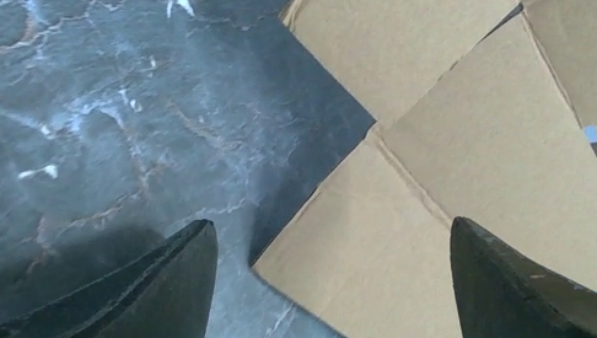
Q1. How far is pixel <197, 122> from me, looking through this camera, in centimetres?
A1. Roughly 17.1 centimetres from the viewpoint.

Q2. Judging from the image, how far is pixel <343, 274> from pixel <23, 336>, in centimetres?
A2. Roughly 13.1 centimetres in a straight line.

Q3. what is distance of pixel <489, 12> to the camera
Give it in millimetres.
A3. That's 156 millimetres.

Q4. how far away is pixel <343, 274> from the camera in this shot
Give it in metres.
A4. I'd say 0.194 metres.

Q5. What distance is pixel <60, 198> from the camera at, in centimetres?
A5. Roughly 13.5 centimetres from the viewpoint.

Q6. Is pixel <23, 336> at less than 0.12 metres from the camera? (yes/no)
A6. Yes.

